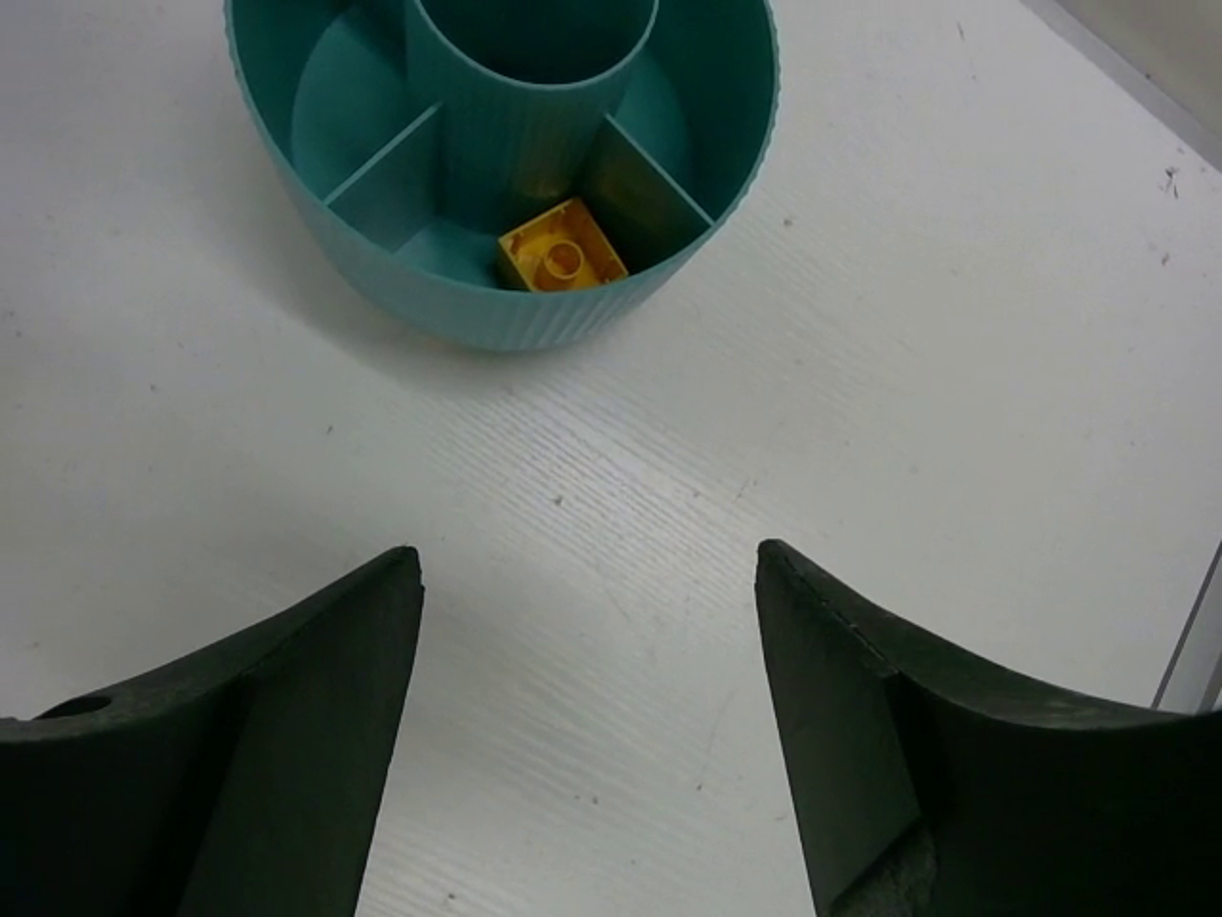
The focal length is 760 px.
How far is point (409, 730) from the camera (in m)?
0.270
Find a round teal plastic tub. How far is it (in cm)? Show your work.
Location: (426, 125)
Edge pixels: (283, 175), (753, 175)
Size in the image = 753 - 283 = 470 px
Physical size ≈ 12.5 cm
Distance = focal length * physical size / size in the image = 760 * 12.5 / 470 = 20.2 cm
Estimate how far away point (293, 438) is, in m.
0.270
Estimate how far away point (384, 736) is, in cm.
12.4
